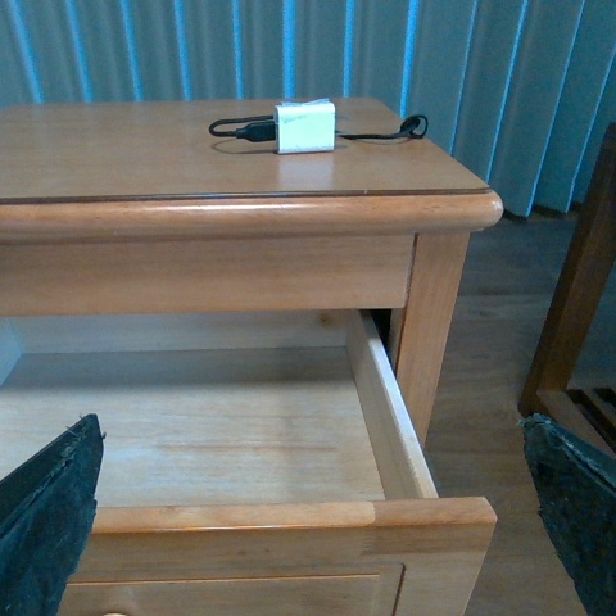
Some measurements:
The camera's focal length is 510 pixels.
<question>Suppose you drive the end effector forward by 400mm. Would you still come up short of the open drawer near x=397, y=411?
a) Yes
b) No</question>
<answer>b) No</answer>
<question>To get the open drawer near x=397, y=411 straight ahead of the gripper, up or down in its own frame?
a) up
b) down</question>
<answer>b) down</answer>
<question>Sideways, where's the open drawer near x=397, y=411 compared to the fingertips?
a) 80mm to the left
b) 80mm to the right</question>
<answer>b) 80mm to the right</answer>
